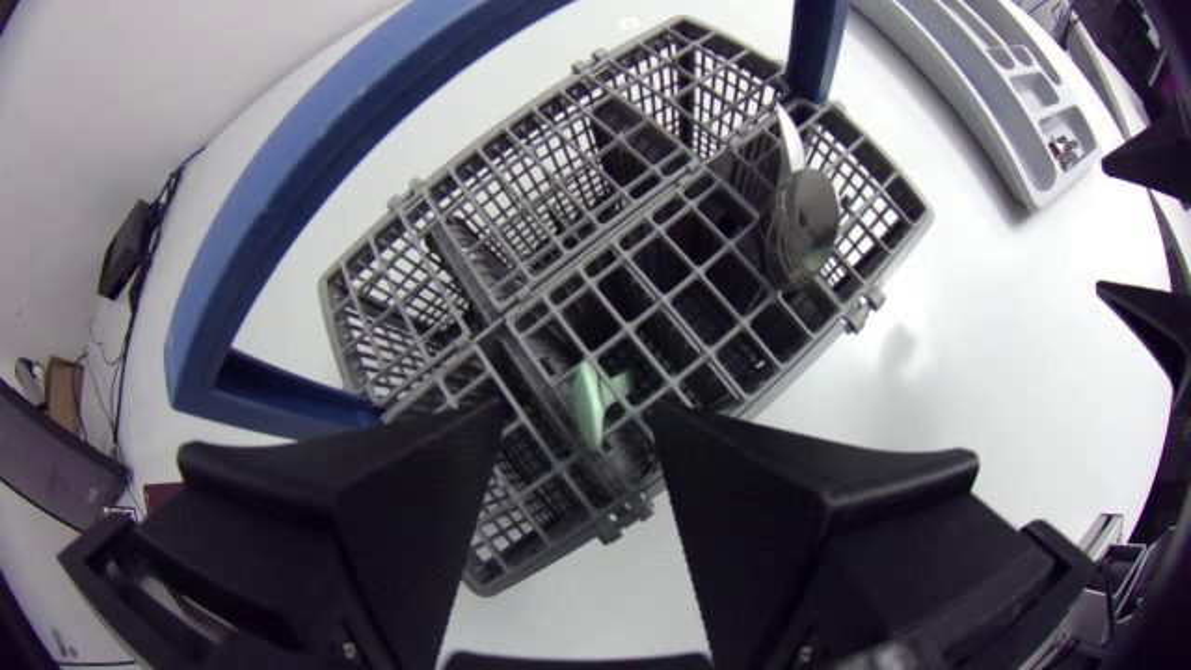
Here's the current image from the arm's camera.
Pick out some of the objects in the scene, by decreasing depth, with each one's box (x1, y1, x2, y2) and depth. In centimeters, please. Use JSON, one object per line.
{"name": "blue plastic frame", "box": [783, 0, 849, 102], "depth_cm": 10.3}
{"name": "blue plastic frame", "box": [166, 0, 847, 439], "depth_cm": 4.6}

